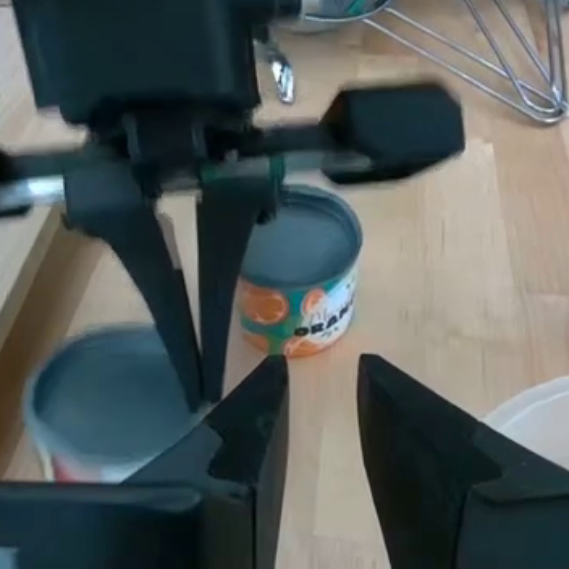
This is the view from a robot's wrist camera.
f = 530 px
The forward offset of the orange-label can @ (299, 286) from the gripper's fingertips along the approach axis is 0.111 meters.
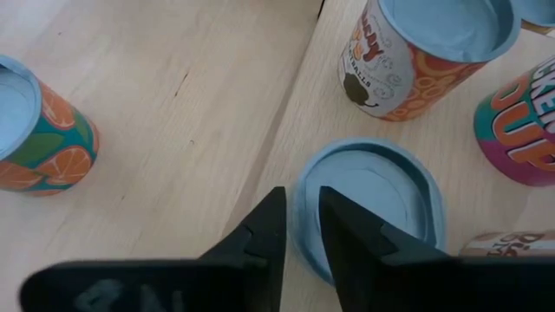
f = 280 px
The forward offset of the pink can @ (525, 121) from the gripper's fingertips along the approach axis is 0.039 meters.
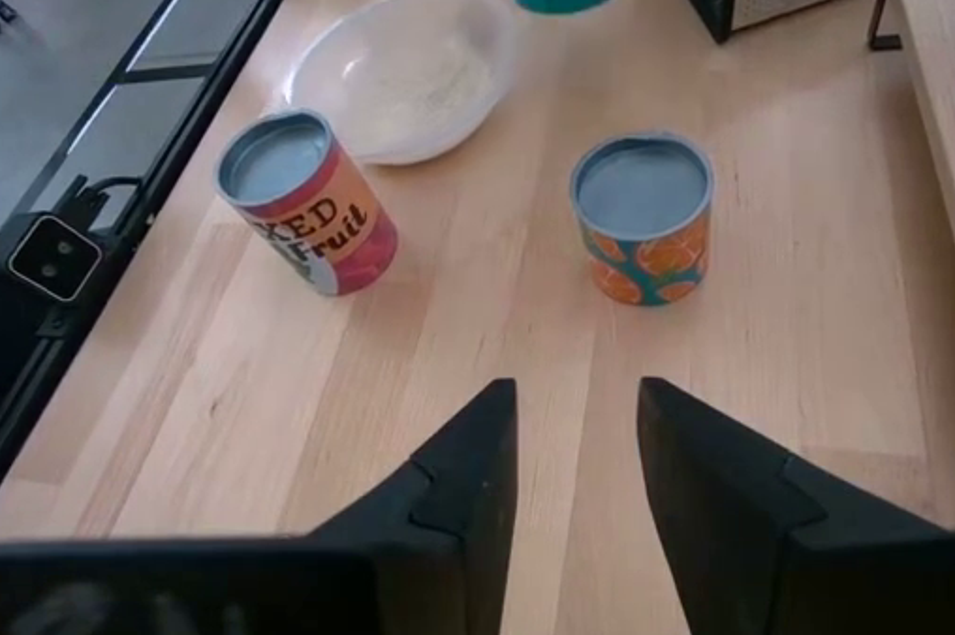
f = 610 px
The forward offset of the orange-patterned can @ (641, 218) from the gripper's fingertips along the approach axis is 0.171 meters.
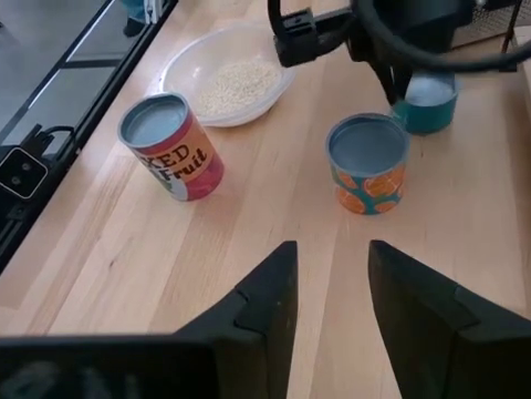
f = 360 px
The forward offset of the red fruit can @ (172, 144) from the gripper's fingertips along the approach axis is 0.197 meters.
